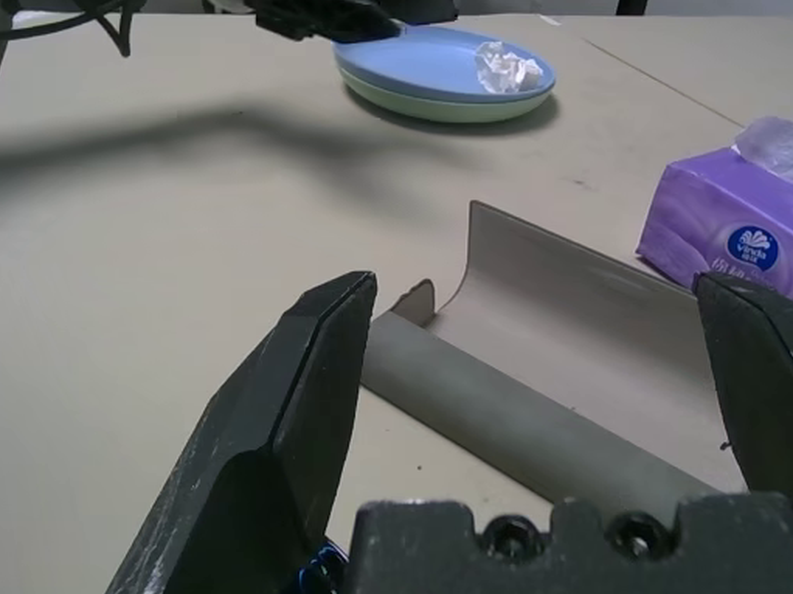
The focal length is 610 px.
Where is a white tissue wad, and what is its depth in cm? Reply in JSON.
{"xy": [509, 65], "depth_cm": 49.4}
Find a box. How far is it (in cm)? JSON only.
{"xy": [789, 250], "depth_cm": 28.0}
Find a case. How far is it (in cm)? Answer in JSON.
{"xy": [525, 335], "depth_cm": 28.7}
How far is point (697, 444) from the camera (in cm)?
24.5
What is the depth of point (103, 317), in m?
0.260
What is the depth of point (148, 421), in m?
0.220
